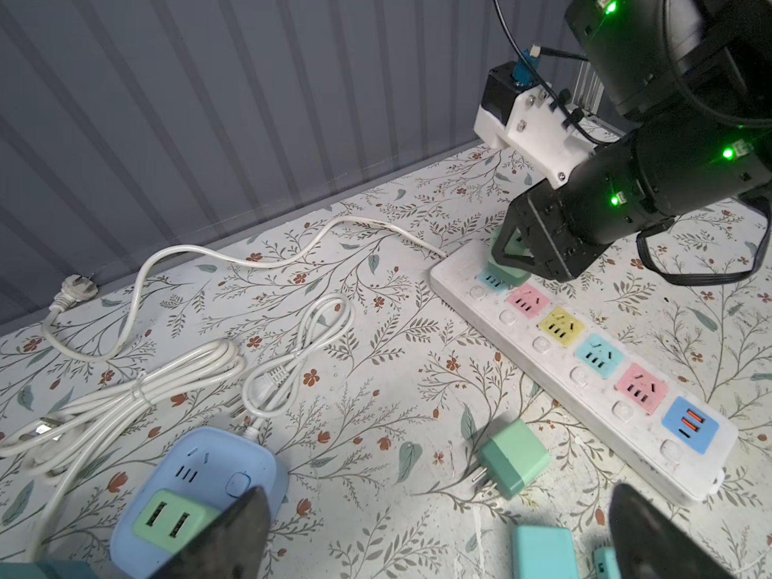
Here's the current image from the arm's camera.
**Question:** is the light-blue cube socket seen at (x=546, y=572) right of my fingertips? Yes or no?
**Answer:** Yes.

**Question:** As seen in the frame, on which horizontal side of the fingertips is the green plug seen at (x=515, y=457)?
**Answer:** Right.

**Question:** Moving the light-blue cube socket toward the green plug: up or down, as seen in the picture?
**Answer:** Up.

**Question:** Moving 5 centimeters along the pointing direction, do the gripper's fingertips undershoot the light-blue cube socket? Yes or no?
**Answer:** Yes.

